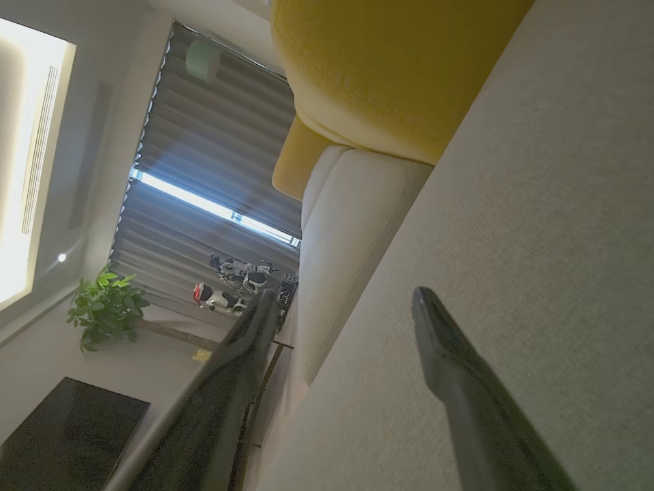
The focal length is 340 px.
1. Find the distance between the point at (22, 64) and the camera.
A. 5 ft
B. 8 ft
B.
2. what depth is the point at (303, 135) at
A. 6 ft
B. 4 ft
C. 9 ft
C.
3. I want to know how far the point at (529, 81) is from the point at (432, 313). No need to be exact.
1 ft
